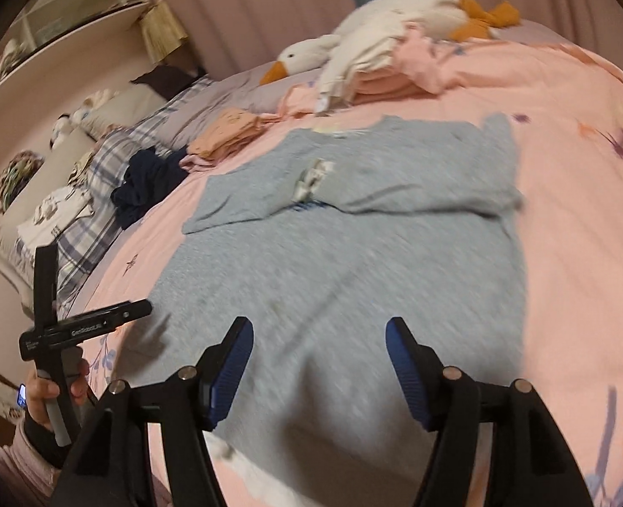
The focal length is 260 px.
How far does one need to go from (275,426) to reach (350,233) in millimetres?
177

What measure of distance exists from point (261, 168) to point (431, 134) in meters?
0.27

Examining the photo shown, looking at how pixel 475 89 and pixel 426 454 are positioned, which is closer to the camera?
pixel 426 454

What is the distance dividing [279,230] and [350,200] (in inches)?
3.39

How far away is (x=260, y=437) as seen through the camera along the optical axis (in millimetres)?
138

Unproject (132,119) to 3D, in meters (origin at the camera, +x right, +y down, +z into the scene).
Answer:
(-0.872, -0.645, 0.907)

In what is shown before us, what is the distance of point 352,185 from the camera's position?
27.2 centimetres

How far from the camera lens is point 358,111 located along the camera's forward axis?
0.46 meters

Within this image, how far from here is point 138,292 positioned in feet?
1.19

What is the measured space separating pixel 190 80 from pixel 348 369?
160.8 cm

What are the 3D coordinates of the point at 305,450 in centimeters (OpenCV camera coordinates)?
(-0.5, 12.0, 12.4)

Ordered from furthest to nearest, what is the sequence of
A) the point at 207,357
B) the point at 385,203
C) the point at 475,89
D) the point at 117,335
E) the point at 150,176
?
the point at 150,176 > the point at 475,89 > the point at 117,335 > the point at 385,203 > the point at 207,357

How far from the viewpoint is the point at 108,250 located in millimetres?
632

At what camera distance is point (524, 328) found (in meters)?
0.12

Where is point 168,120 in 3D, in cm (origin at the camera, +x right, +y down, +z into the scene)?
(-58.2, -53.4, 82.7)

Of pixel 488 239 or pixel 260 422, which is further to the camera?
pixel 488 239

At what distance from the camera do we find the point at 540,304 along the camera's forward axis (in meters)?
0.12

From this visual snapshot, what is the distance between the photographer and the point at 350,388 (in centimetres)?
14.5

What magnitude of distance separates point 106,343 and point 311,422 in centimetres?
38.8

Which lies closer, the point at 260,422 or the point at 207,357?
the point at 207,357

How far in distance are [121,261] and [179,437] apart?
2.045 ft

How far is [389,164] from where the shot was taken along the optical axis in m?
0.27

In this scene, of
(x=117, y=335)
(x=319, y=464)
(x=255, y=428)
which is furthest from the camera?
(x=117, y=335)
